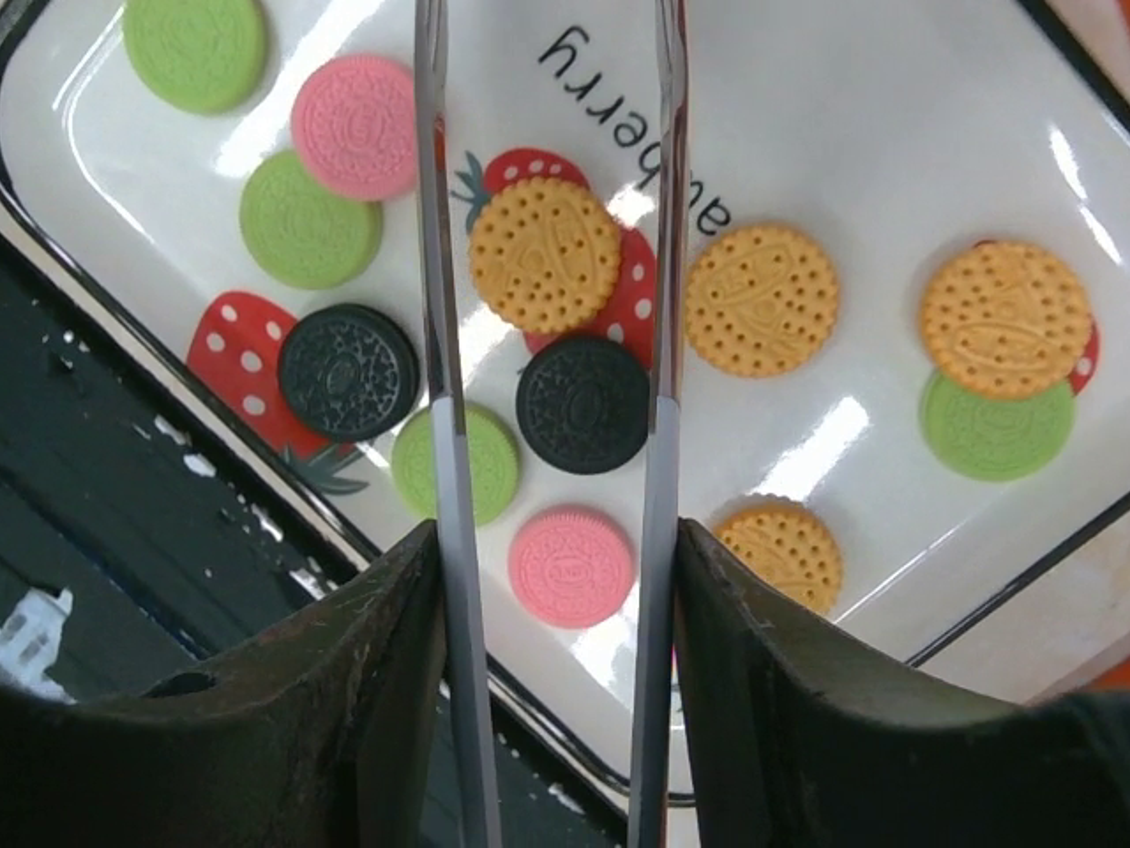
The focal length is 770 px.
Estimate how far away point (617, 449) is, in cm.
25.0
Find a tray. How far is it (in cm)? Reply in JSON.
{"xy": [908, 131], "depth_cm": 23.1}
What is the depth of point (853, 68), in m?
0.229
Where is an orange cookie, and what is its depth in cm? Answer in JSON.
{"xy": [1005, 313], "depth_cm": 22.6}
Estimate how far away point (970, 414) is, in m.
0.242
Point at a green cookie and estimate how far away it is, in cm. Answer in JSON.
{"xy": [996, 440], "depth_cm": 24.3}
